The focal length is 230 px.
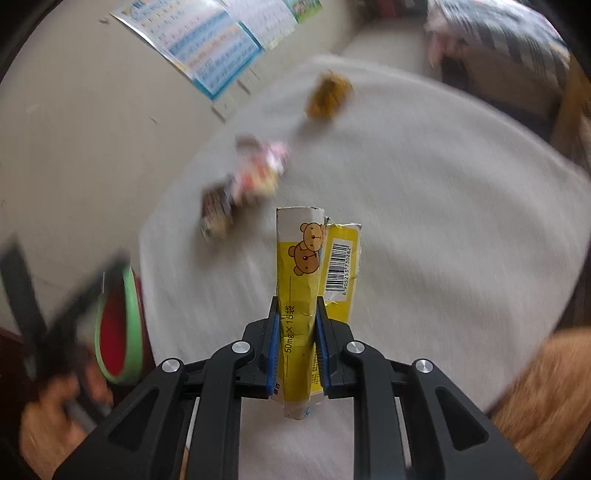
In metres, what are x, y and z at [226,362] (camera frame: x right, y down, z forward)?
(-0.023, 0.038, 0.066)

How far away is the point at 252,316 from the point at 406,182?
0.656ft

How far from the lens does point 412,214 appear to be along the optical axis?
178 millimetres

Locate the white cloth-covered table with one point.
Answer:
(425, 222)

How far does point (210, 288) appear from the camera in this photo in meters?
0.263

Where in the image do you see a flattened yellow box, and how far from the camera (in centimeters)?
(300,295), 9.6 centimeters

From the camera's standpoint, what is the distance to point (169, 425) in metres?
0.042

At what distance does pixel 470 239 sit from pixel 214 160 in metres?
0.394

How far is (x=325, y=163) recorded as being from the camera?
0.798 ft

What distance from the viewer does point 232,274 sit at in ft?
0.830

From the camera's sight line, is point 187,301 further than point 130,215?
No

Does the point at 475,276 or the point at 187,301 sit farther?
the point at 187,301

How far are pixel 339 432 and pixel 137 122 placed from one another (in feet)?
2.668

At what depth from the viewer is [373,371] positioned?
62 millimetres

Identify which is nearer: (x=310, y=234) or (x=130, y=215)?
(x=310, y=234)

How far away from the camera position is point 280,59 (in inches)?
31.22

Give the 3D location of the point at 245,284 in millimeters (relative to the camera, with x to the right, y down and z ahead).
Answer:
(-53, 38, 239)

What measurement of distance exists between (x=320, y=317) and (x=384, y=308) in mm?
91

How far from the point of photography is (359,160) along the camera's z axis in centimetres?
22.3
